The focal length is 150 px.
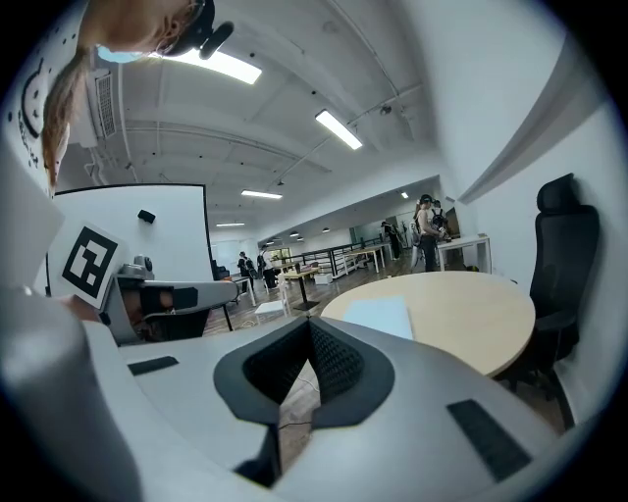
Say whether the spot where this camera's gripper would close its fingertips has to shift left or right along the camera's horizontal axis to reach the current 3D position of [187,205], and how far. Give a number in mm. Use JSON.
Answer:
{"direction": "left", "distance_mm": 828}

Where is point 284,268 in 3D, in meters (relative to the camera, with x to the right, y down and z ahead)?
(-0.857, 0.745, 4.868)

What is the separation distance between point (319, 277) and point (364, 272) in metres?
1.56

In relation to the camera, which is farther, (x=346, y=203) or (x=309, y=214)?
(x=309, y=214)

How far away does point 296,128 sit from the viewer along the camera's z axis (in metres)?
2.43

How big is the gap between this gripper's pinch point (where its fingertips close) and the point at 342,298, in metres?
0.89

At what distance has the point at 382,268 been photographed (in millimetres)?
4612

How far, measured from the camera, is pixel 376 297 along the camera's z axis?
811 millimetres

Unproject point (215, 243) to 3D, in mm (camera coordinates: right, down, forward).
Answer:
(-3827, -92, 5423)

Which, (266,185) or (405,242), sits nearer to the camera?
(266,185)

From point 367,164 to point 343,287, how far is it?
328.0 cm

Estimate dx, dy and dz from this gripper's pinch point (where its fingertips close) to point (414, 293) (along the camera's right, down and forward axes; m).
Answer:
(0.592, 0.214, 0.597)

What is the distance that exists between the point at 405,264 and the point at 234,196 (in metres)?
6.46

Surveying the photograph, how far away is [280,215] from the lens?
20.072 feet

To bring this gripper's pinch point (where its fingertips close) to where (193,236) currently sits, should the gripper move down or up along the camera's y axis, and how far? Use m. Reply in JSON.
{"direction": "up", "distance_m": 0.114}

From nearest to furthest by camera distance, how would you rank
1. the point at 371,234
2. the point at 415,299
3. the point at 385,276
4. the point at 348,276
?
the point at 415,299 < the point at 385,276 < the point at 348,276 < the point at 371,234

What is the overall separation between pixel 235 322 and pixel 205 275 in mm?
2224

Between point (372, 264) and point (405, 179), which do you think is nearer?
point (405, 179)

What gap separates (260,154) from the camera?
3177 mm

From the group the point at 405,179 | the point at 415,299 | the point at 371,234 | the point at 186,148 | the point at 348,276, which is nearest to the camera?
the point at 415,299

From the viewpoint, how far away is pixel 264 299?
3.83 meters

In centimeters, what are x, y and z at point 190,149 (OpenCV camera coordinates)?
(-250.2, -203.5, 227.8)

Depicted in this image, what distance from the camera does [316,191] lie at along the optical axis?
471.8cm

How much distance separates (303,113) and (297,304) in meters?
3.71

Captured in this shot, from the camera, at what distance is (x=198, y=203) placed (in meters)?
0.88

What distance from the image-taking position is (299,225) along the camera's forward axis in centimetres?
554.4

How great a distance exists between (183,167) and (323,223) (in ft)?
16.29
